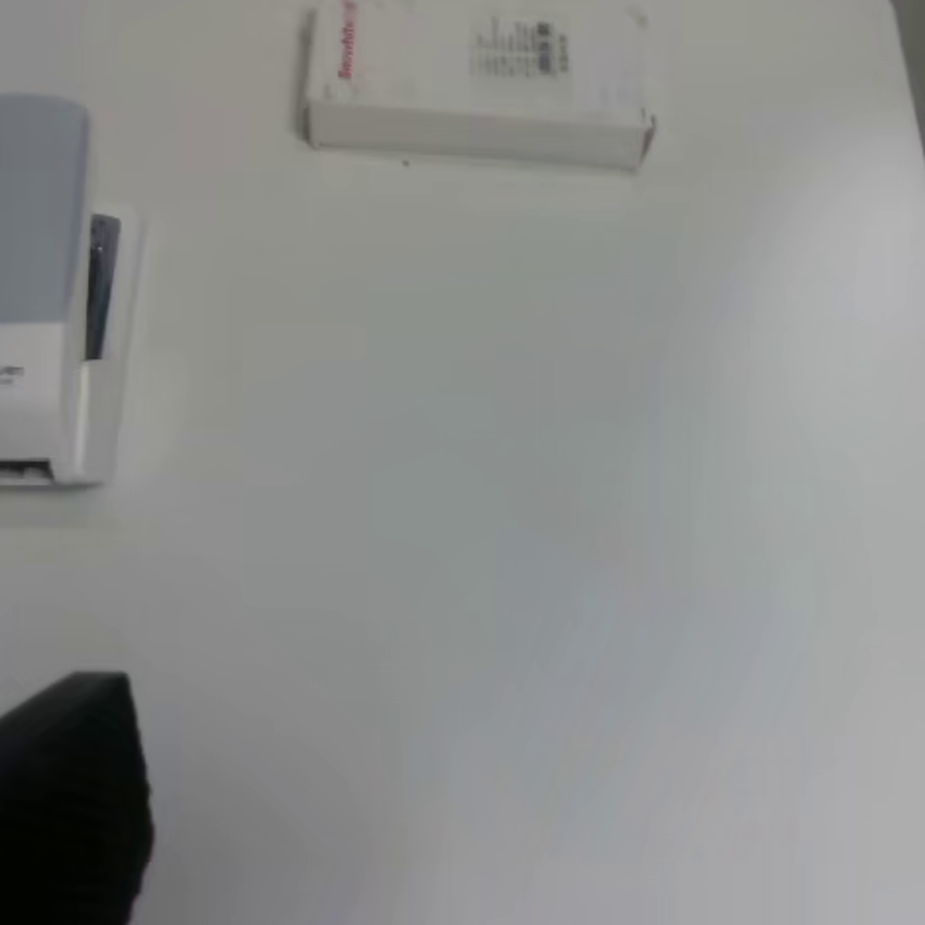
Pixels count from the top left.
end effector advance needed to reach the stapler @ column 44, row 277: 31.4 cm
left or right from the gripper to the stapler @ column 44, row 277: Left
